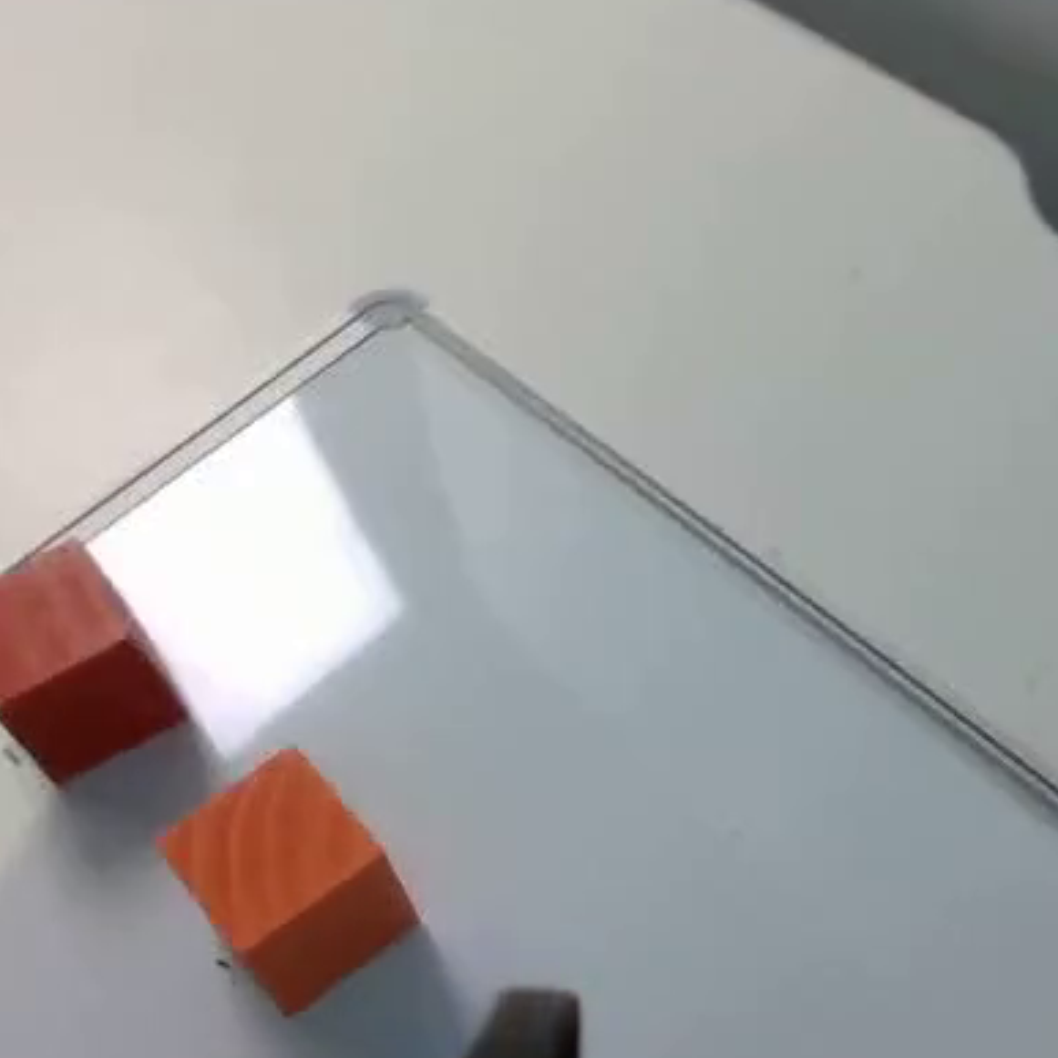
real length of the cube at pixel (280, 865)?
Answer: roughly 67 millimetres
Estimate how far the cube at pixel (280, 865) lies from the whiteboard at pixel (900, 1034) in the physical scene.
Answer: roughly 185 millimetres
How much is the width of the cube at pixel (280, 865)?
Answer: roughly 47 millimetres
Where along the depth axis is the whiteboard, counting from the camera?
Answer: roughly 486 millimetres
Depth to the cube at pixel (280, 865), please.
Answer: roughly 470 millimetres
